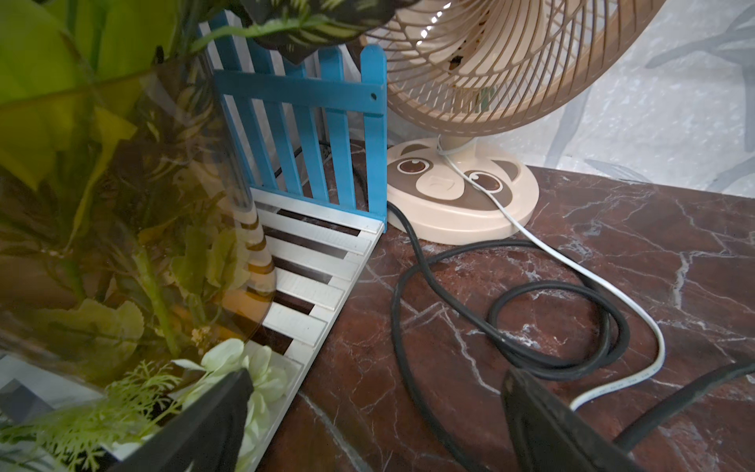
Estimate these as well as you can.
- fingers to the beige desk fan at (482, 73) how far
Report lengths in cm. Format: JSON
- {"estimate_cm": 23.9}
